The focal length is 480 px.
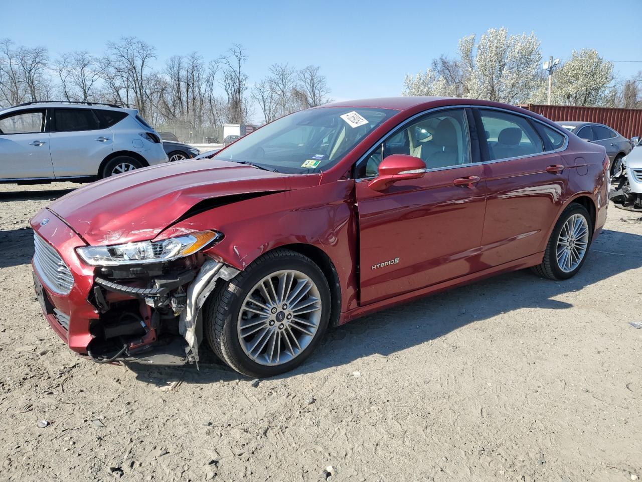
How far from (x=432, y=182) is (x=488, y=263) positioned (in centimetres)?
100

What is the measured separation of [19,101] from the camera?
155 ft

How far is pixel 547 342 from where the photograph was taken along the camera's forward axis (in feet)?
11.6

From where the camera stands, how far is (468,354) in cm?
334

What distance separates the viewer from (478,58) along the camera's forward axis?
170 feet

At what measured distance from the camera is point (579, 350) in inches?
135

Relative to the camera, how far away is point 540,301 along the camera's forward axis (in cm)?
432

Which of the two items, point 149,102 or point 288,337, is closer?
point 288,337

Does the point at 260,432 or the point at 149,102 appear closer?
the point at 260,432

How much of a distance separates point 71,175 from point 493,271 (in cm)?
836

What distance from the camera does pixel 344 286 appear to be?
10.4 ft

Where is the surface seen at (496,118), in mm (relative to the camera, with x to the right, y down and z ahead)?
(1525, -1062, 4215)

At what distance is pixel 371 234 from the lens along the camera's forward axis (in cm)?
320

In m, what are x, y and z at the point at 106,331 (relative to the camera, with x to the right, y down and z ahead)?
(-1.17, 0.49, 2.63)

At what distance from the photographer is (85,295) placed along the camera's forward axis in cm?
255

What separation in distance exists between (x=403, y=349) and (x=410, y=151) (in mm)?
1443

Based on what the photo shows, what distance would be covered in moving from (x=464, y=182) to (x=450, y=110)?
614 mm

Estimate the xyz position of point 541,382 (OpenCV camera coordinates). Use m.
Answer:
(1.37, 0.88, 3.01)

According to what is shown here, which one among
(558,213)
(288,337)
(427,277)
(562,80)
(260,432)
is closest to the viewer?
(260,432)

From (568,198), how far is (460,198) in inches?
60.8

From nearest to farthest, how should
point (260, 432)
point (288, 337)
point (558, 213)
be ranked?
point (260, 432)
point (288, 337)
point (558, 213)

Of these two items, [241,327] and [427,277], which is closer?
[241,327]

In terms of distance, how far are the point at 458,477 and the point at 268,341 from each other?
1317 mm
